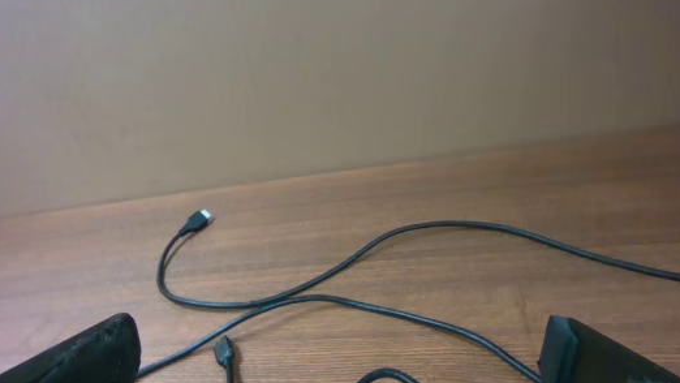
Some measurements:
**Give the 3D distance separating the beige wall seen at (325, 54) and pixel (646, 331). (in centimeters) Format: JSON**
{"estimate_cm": 46.6}

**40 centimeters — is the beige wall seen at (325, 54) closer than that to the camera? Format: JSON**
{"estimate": false}

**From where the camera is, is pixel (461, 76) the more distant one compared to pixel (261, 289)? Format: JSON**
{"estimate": true}

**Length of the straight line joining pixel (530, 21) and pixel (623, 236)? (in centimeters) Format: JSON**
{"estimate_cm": 29.2}

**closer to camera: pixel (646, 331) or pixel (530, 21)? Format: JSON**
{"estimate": "pixel (646, 331)"}

